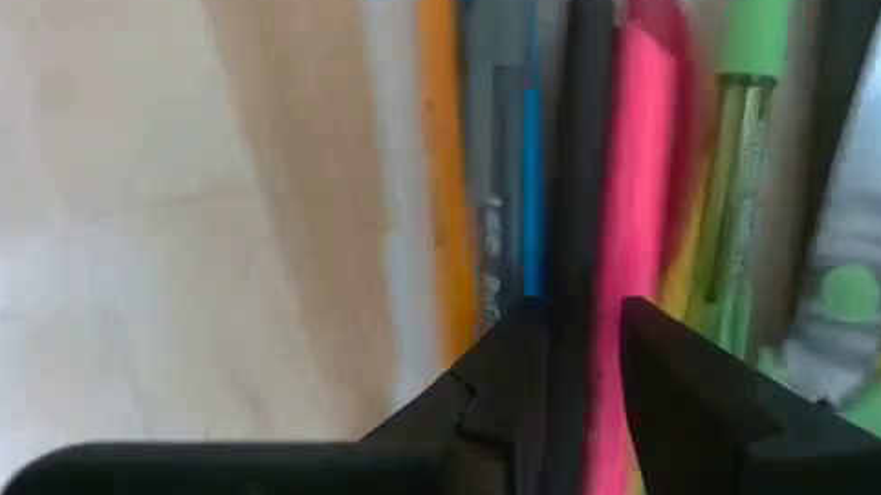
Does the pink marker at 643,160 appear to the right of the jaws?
Yes
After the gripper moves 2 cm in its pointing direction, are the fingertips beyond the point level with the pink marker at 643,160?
Yes
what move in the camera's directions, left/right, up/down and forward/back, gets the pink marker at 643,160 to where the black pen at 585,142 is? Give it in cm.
1 cm to the left; 0 cm up; 0 cm forward
